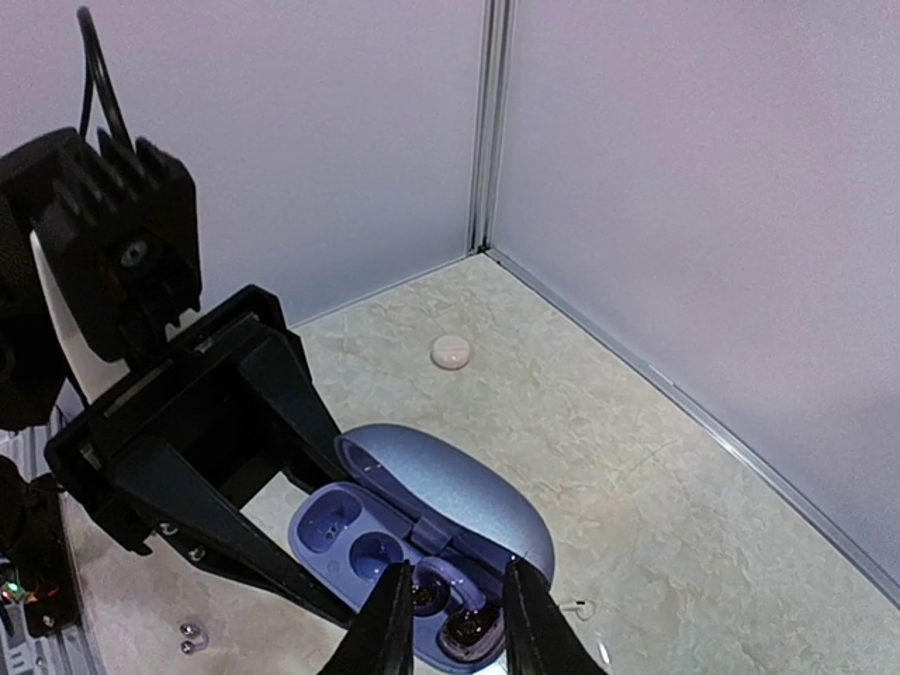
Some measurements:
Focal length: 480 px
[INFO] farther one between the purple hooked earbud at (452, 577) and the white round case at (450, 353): The white round case
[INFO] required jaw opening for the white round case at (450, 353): 5.1 cm
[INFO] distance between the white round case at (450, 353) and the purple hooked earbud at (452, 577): 49.9 cm
